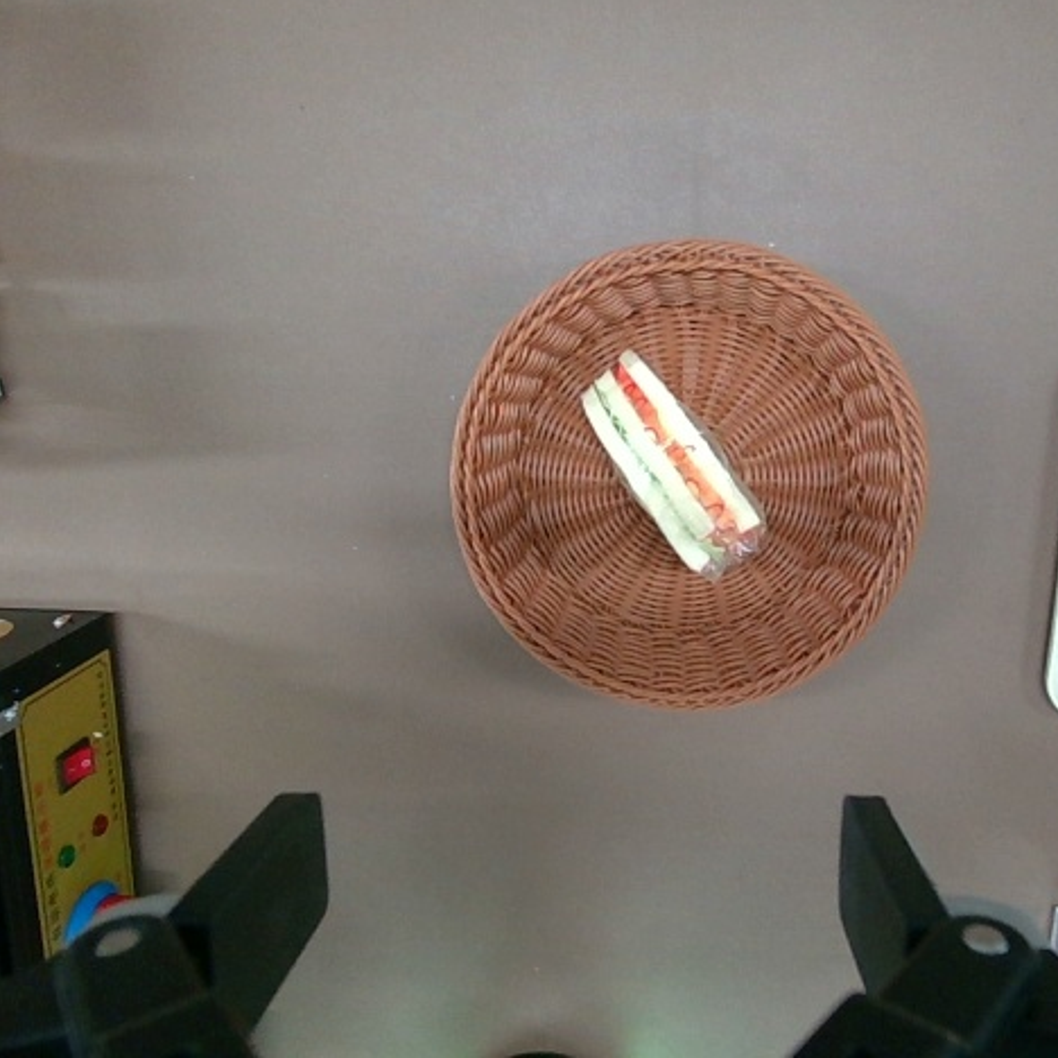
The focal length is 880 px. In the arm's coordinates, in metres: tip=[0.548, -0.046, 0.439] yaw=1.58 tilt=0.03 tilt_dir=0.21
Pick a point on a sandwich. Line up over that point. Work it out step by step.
Sandwich: at (672, 462)
Spot straight below the gripper: (629, 484)
Gap right in the picture ≈ 0.026 m
Gap up in the picture ≈ 0.025 m
Picture right, in the arm's axes = (cos(yaw), sin(yaw)) = (cos(1.58), sin(1.58)) = (-0.009, 1.000)
Picture up, in the arm's axes = (-sin(yaw), cos(yaw)) = (-1.000, -0.009)
Move = gap right · picture right + gap up · picture up = 0.026 · (-0.009, 1.000) + 0.025 · (-1.000, -0.009) = (-0.025, 0.026) m
Goal = tip + move = (0.548, -0.046) + (-0.025, 0.026) = (0.523, -0.020) m
Length of the move = √((-0.025)² + 0.026²) = 0.036 m
Lined up before the move (within 0.02 m)? 0.036 ≥ 0.02, so no
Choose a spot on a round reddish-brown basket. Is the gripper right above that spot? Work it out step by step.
Round reddish-brown basket: at (518, 566)
Spot straight below the gripper: (629, 484)
Gap right in the picture ≈ -0.072 m
Gap up in the picture ≈ -0.049 m
Picture right, in the arm's axes = (cos(yaw), sin(yaw)) = (cos(1.58), sin(1.58)) = (-0.009, 1.000)
Picture up, in the arm's axes = (-sin(yaw), cos(yaw)) = (-1.000, -0.009)
Move = gap right · picture right + gap up · picture up = -0.072 · (-0.009, 1.000) + (-0.049) · (-1.000, -0.009) = (0.050, -0.072) m
Goal = tip + move = (0.548, -0.046) + (0.050, -0.072) = (0.598, -0.118) m
Length of the move = √(0.050² + (-0.072)²) = 0.088 m
Lined up (within 0.02 m)? 0.088 ≥ 0.02, so no
